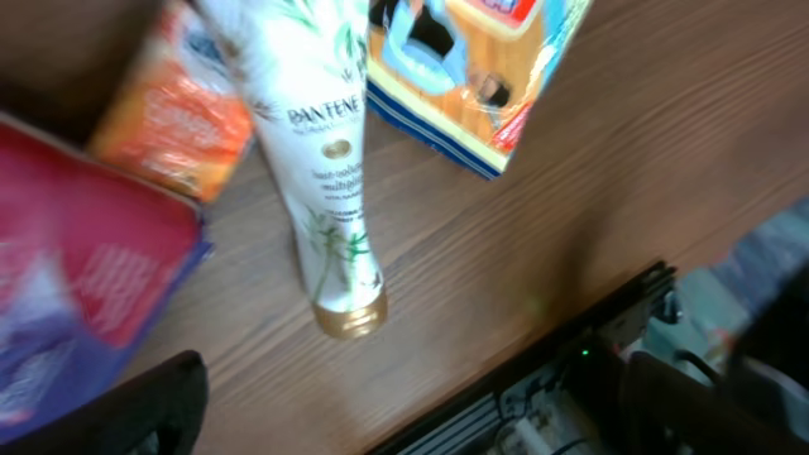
What side-to-side motion aligns the claw with the shampoo tube seen at [293, 46]? Roughly is fine. Spell it out.
Left four centimetres.
Up or down from the gripper's aim in the wrist cam: how far to the shampoo tube seen at [293, 46]? Roughly is fine. Spell it out.
Up seven centimetres.
fingertips to the shampoo tube seen at [293, 46], forward component along the gripper's axis only? Roughly is fine. Spell it out.
Ten centimetres.
